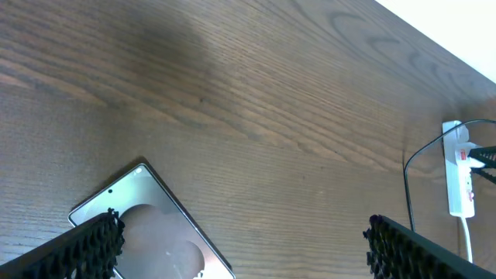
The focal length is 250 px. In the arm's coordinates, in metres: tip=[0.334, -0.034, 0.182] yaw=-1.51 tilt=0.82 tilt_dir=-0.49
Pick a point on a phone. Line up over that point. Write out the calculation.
Phone: pixel (169, 251)
Going straight down, the gripper lands at: (159, 206)
Offset right in the image ≈ 0.013 m
Offset up in the image ≈ -0.044 m
Image right, in the arm's axes = (cos(yaw), sin(yaw)) = (cos(-1.51), sin(-1.51)) = (0.061, -0.998)
Image up, in the arm's axes = (-sin(yaw), cos(yaw)) = (0.998, 0.061)
Move = offset right * image right + offset up * image up = 0.013 * (0.061, -0.998) + (-0.044) * (0.998, 0.061) = (-0.043, -0.016) m
Goal = tip + move = (0.334, -0.034) + (-0.043, -0.016) = (0.291, -0.050) m
Length of the move = sqrt((-0.043)^2 + (-0.016)^2) = 0.046 m
Lined up to begin with (within 0.02 m)? 0.046 >= 0.02, so no
